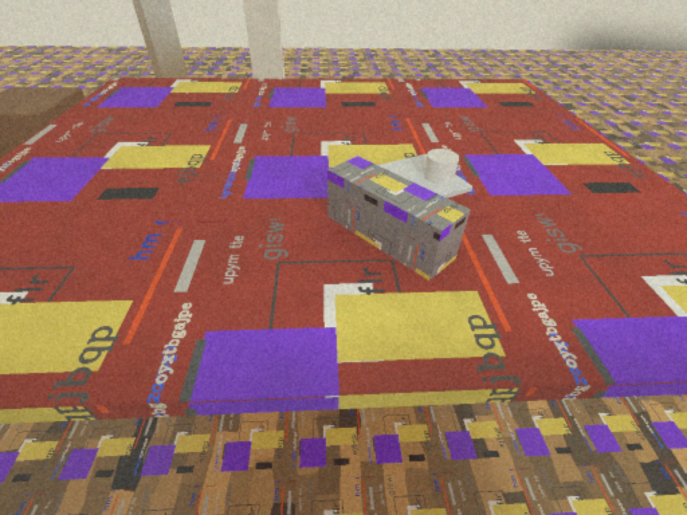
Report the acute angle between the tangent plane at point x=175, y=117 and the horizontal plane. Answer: around 0°
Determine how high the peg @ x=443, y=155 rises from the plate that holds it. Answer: around 36 millimeters
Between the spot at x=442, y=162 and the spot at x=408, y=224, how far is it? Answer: around 193 millimeters
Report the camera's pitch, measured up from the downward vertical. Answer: around 48°
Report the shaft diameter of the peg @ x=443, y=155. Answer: around 49 millimeters
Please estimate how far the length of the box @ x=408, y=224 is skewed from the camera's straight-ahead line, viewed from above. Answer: around 45°
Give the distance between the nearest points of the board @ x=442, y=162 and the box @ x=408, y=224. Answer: around 58 millimeters
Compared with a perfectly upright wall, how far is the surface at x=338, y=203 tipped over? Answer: around 0°
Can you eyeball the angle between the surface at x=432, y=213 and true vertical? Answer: around 90°
